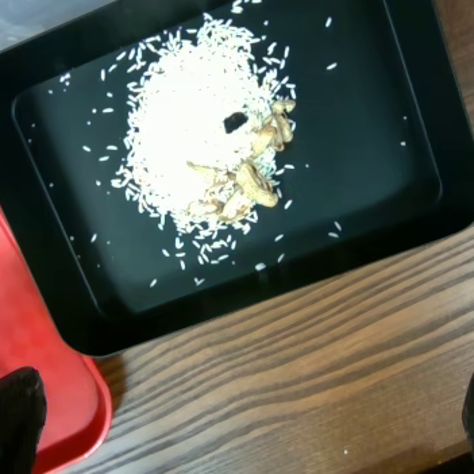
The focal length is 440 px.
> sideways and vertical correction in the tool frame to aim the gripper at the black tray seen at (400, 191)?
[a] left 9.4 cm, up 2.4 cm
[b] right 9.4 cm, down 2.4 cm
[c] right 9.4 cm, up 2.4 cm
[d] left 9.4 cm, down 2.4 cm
b
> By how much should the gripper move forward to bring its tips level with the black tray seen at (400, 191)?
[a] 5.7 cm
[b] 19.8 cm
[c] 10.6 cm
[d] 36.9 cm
b
